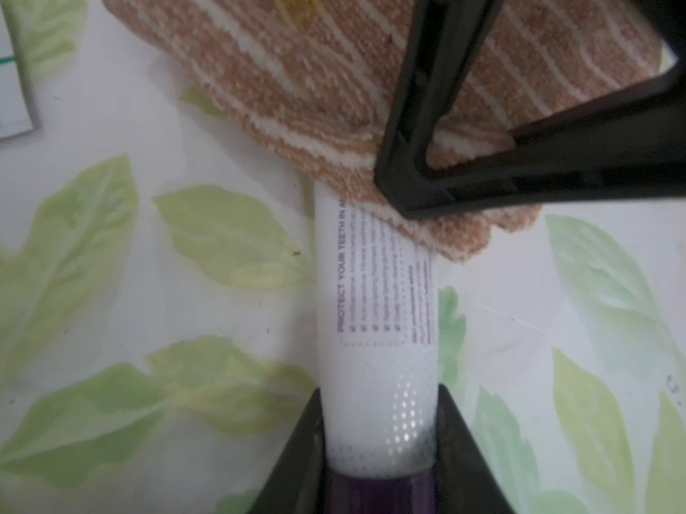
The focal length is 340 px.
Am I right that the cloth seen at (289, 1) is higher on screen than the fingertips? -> Yes
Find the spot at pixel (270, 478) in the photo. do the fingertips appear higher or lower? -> Higher
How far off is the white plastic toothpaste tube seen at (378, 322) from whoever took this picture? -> 83 mm
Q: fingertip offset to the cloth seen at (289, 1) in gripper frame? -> Left 28 mm, up 95 mm, forward 54 mm
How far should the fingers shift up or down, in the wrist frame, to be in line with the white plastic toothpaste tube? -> Up 29 mm
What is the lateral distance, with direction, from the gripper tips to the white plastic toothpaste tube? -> Left 2 mm
